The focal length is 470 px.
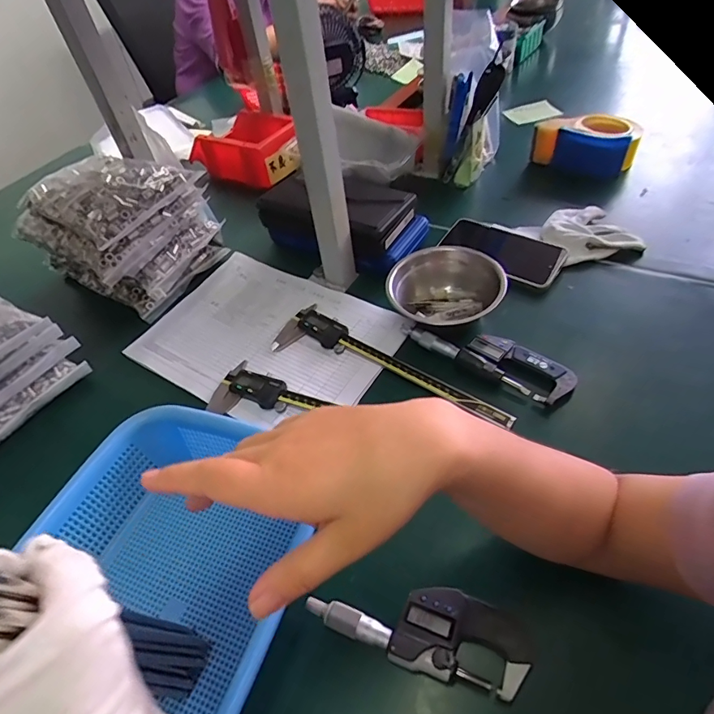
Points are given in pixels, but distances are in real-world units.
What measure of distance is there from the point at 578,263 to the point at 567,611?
1.234 feet

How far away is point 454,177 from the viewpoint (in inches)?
27.77

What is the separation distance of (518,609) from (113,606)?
12.89 inches

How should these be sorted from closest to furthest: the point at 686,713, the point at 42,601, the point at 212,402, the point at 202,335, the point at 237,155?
the point at 42,601
the point at 686,713
the point at 212,402
the point at 202,335
the point at 237,155

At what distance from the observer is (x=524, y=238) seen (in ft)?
1.89

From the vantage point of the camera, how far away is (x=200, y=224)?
63.3 centimetres

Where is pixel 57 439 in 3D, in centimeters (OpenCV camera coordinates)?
(-32.8, 9.0, 50.8)

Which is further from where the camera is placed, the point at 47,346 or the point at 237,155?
the point at 237,155

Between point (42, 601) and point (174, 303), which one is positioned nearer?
point (42, 601)

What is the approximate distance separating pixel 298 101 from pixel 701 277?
1.543 feet

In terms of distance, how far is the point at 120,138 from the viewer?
1.992 feet

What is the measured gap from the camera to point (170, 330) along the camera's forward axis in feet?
1.91

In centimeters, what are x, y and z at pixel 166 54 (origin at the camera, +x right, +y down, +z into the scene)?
(-53.7, -85.2, 131.2)

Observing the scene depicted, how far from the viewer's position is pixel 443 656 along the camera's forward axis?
12.18 inches

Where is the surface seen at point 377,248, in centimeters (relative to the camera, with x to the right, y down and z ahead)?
(2.5, -13.1, 56.3)

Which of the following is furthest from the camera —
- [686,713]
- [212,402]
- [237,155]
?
[237,155]

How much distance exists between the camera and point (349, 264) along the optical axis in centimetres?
58.0

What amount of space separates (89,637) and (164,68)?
1.55 meters

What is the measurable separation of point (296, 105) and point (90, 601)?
418 mm

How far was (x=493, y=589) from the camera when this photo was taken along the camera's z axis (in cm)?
40.1

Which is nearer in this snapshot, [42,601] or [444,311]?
[42,601]

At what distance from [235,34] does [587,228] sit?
0.59 meters

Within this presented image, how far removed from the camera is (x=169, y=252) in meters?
0.60
